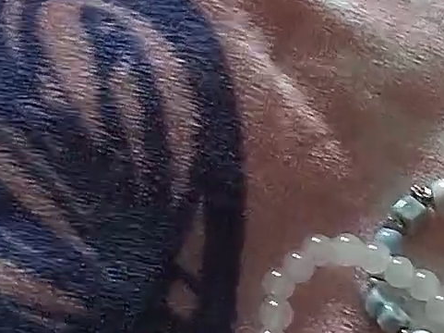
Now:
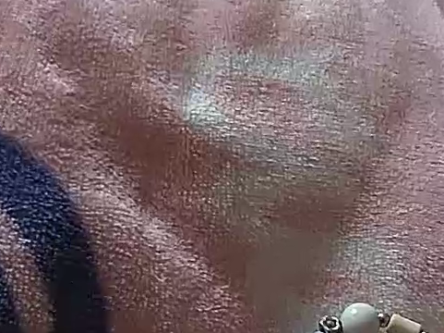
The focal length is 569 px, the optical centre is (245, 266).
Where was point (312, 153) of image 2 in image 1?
[420, 52]
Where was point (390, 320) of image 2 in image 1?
out of view
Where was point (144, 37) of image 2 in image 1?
out of view
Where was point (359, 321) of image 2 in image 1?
out of view
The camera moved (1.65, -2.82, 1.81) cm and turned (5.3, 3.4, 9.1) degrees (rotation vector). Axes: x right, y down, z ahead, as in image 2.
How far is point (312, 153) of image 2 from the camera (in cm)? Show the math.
Match in image 1: (420, 52)
Lens distortion: too large to triangulate
Estimated depth ≈ 15.9 cm
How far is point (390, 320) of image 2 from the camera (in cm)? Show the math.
Match in image 1: out of view, so can't triangulate
Estimated depth ≈ 14.3 cm
